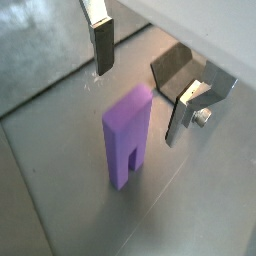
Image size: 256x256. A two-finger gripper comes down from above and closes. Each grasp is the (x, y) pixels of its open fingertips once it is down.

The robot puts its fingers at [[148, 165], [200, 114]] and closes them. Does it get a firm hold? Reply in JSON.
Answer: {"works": false, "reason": "misses"}

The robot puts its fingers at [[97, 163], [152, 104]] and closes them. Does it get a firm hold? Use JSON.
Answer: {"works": true}

